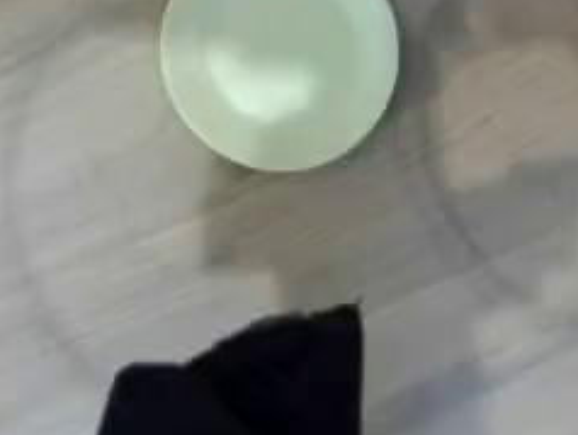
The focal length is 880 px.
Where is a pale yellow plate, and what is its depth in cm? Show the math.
Location: (278, 23)
Opposite edges: (161, 49), (397, 49)
Size in the image = 397 - 161 = 236 px
Real size: about 11.5 cm
Depth = focal length * real size / size in the image = 880 * 11.5 / 236 = 42.9 cm
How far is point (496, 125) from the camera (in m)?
0.46
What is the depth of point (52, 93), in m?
0.43
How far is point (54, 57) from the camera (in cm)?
42.7
